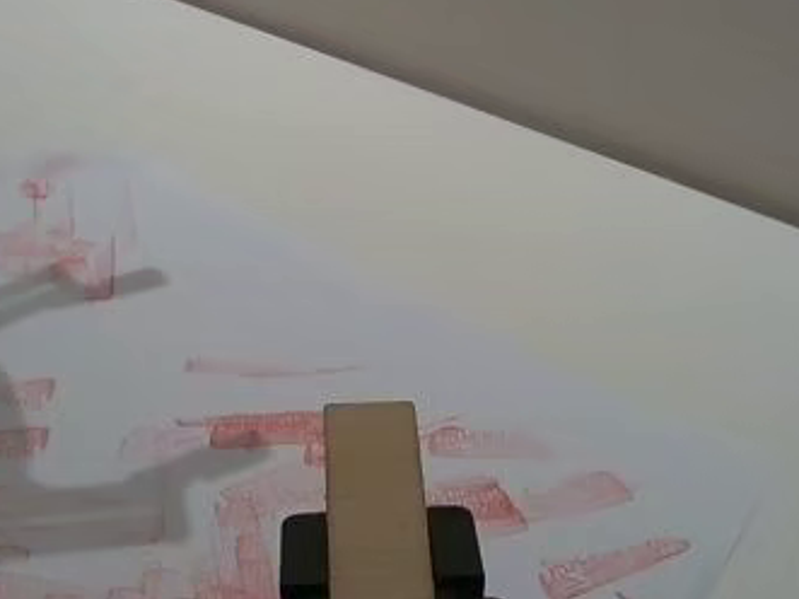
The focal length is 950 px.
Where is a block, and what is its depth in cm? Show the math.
Pixel: (380, 537)
Opposite edges: (330, 551), (428, 545)
Size in pixels = sqrt((428 - 330)^2 + (551 - 545)^2) = 98 px
Actual size ≈ 1.6 cm
Depth = focal length * actual size / size in pixels = 950 * 1.6 / 98 = 15.5 cm
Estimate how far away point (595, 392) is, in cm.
28.8
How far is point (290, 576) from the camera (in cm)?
15.4
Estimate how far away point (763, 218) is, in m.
0.38
